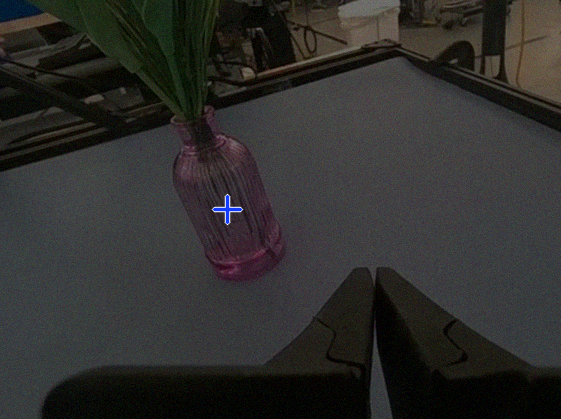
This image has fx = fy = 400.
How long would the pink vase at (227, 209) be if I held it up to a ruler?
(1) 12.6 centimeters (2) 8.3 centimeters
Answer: (1)
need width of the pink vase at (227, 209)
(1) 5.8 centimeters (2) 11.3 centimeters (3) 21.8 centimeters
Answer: (1)
